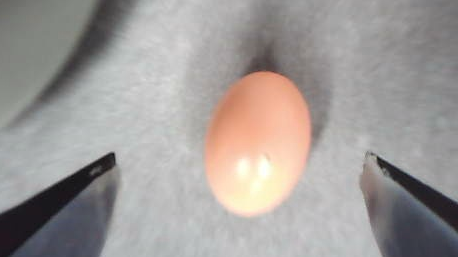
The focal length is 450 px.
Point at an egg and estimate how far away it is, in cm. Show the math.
Position in the image: (259, 131)
Edges: (234, 212), (280, 75)
Apparent size = √((280 − 234)² + (212 − 75)²) = 145 px
Actual size ≈ 5.9 cm
Depth = focal length × actual size ÷ apparent size = 450 × 5.9 ÷ 145 = 18.3 cm
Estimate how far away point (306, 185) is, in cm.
20.9
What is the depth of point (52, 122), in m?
0.22
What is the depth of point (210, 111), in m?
0.21
